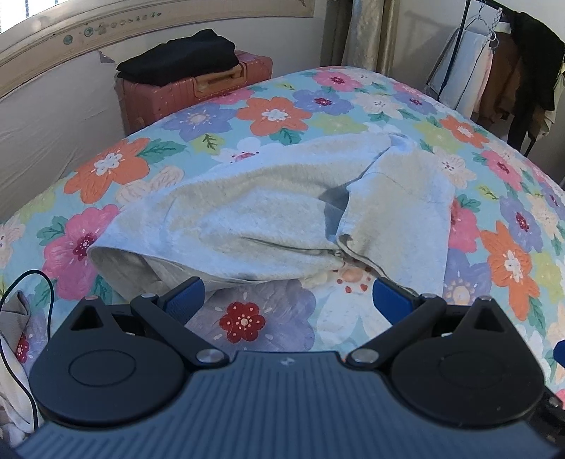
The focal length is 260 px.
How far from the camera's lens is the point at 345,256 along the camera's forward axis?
300 mm

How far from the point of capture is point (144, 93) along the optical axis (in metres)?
0.598

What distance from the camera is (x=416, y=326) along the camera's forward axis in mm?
76

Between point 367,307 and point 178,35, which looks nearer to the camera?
point 367,307

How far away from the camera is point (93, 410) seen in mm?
36

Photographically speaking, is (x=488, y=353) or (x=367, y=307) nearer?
(x=488, y=353)

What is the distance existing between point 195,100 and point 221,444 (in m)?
0.814

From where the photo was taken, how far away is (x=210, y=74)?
664 mm

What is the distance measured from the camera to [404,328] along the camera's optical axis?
0.076 m

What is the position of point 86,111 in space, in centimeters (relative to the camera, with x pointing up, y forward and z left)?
(46.3, 71.3, 75.7)

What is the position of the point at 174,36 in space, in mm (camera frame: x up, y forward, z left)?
(810, 794, 454)

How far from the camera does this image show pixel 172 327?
0.249 feet

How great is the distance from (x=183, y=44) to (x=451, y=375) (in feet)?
3.193

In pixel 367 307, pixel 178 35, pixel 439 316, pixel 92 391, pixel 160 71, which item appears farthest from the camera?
pixel 178 35

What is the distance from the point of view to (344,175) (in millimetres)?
381

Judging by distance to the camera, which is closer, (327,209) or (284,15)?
(327,209)

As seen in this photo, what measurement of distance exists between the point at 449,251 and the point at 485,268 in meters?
0.069

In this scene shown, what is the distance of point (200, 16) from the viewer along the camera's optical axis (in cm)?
80.6

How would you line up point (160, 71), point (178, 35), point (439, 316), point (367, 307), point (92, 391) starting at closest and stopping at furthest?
point (92, 391) < point (439, 316) < point (367, 307) < point (160, 71) < point (178, 35)

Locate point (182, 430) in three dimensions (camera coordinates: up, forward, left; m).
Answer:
(-0.040, 0.039, 0.021)

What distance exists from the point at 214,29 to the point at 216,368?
1301 mm

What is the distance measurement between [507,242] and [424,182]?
0.633 feet

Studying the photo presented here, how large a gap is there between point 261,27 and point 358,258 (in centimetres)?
134.7
